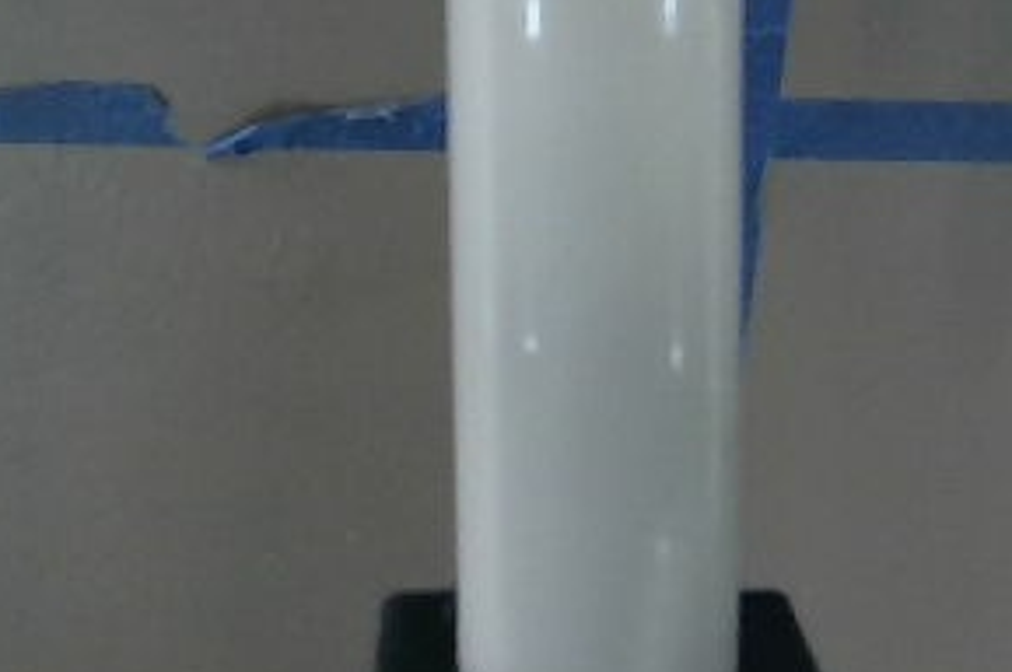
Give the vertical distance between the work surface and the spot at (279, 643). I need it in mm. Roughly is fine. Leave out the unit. 0
